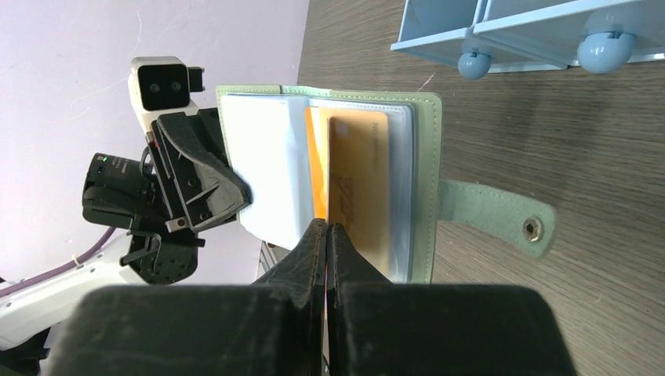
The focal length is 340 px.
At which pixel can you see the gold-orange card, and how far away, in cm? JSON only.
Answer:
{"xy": [361, 180], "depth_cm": 15.3}

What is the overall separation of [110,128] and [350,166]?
0.677 metres

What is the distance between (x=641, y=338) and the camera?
0.155m

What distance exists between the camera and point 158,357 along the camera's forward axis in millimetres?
30

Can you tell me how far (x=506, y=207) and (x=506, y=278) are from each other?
0.352 ft

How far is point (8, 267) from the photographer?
661 mm

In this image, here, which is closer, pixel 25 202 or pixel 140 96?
pixel 140 96

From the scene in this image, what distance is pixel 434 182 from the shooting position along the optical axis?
145 millimetres

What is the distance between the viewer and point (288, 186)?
0.649ft

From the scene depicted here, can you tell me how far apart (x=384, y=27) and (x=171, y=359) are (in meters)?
0.413

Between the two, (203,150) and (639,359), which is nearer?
(639,359)

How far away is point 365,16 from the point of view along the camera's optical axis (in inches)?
16.80

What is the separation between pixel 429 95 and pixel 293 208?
4.03 inches

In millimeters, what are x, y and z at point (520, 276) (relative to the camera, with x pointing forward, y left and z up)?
(212, -117, -55)

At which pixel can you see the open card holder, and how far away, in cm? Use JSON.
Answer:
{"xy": [427, 157], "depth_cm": 14.3}

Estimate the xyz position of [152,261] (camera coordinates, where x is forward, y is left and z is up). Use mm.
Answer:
(367, 198, -79)

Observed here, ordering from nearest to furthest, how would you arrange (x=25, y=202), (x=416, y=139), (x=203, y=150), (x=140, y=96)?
(x=416, y=139), (x=203, y=150), (x=140, y=96), (x=25, y=202)

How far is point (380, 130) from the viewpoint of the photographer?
143 millimetres

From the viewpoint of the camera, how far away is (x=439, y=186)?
0.494 feet
